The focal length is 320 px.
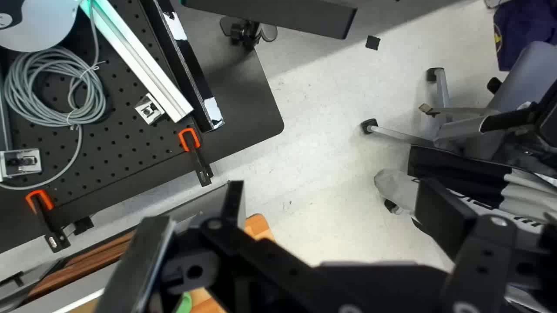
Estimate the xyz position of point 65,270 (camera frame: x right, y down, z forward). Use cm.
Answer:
(-67.1, 35.5, 100.7)

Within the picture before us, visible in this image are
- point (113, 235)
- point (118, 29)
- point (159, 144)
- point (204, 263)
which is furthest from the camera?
point (113, 235)

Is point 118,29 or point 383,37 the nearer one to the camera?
point 118,29

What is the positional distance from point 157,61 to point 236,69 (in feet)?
0.44

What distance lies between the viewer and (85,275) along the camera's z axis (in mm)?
894

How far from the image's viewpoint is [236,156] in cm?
128.5

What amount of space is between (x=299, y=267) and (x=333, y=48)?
1341mm

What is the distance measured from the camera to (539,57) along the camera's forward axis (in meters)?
0.92

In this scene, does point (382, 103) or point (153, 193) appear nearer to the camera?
point (153, 193)

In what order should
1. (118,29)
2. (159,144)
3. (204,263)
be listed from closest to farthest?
(204,263) → (118,29) → (159,144)

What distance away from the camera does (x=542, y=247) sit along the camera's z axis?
0.361ft

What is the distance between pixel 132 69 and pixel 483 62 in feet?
4.99

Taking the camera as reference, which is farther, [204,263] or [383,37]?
[383,37]

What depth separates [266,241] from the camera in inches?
3.81

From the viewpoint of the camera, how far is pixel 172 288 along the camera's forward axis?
0.363ft

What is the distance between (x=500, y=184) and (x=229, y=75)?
0.67 m

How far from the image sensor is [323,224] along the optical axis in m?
1.39

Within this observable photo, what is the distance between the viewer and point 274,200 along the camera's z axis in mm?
1336

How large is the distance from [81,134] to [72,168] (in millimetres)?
61

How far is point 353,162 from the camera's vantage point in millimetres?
1386

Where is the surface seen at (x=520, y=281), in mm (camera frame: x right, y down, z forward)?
(87, 45, 115)

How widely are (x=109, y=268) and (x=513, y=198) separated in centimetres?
101.5

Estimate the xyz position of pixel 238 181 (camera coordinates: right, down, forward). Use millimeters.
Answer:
(-19, 11, 152)
